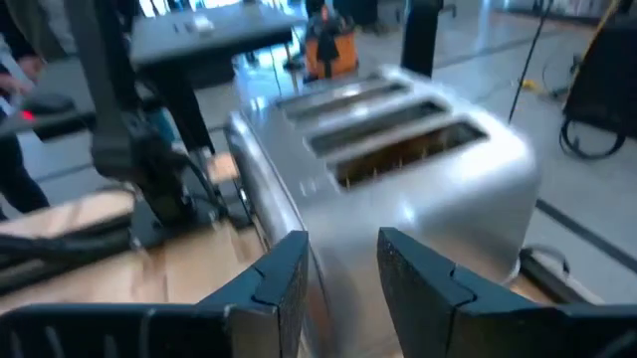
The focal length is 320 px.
**Question:** Where does the toaster sit laterally compared with the fingertips, in millimetres? No need to be exact. Digits only. Use signs: + is right.
**Answer:** 35

**Question:** Please estimate how far the toaster lies ahead of the gripper tips along its pointing axis. (in millimetres) No need to be exact. Digits only.
**Answer:** 160

